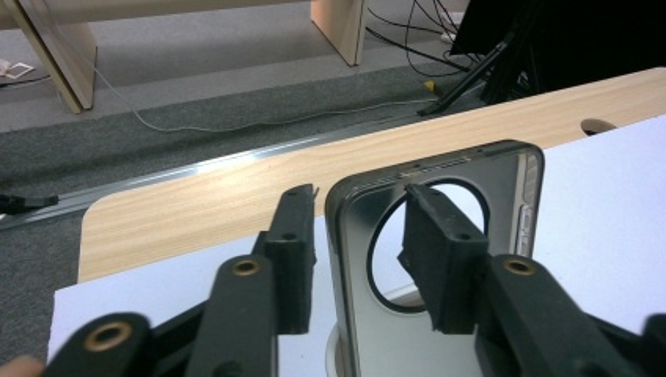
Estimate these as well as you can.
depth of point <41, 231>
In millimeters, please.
~1070 mm
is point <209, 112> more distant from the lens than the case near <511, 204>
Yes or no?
yes
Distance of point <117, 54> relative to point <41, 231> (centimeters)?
~102.5 cm
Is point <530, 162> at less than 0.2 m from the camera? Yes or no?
yes
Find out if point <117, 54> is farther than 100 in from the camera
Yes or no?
no
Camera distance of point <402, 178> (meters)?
~0.091 m
